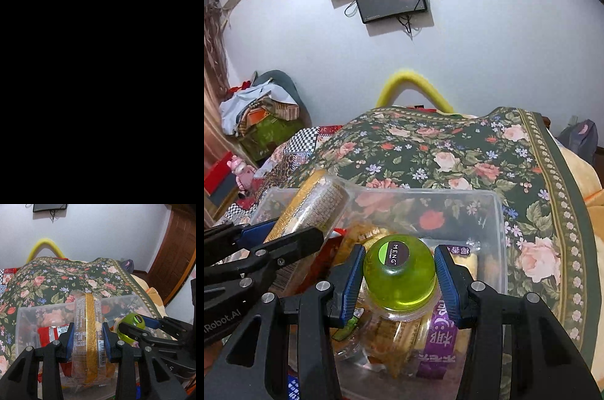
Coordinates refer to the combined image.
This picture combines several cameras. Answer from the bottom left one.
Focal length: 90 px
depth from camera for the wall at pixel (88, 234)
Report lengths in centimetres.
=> 99.5 cm
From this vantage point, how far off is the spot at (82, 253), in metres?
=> 1.193 m
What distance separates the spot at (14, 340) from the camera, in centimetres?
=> 12.6 cm
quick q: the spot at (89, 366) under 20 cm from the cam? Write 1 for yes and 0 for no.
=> 1
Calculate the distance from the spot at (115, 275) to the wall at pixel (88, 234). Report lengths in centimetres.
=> 98.3 cm
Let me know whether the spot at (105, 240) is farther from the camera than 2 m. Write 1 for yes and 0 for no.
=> 0
